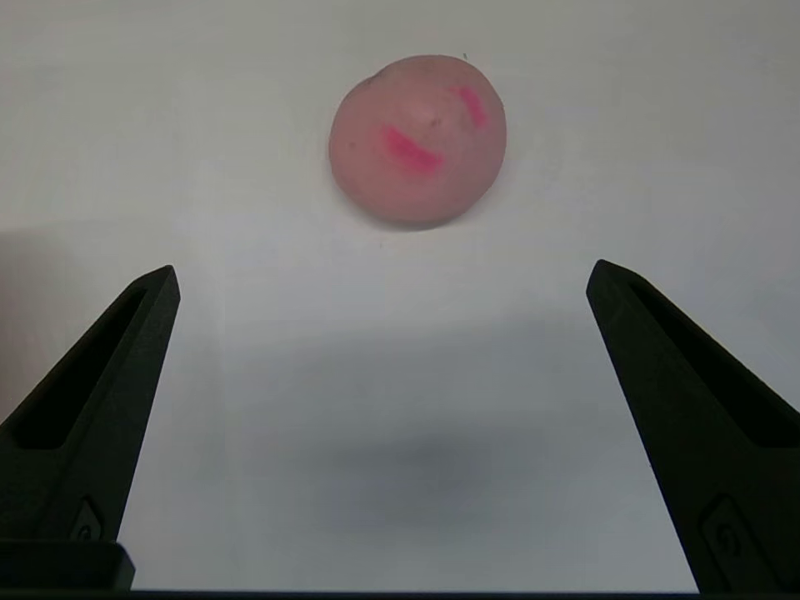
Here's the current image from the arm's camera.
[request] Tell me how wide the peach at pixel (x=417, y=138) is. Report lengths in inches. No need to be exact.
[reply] 3
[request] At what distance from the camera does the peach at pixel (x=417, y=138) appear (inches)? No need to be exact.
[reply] 7
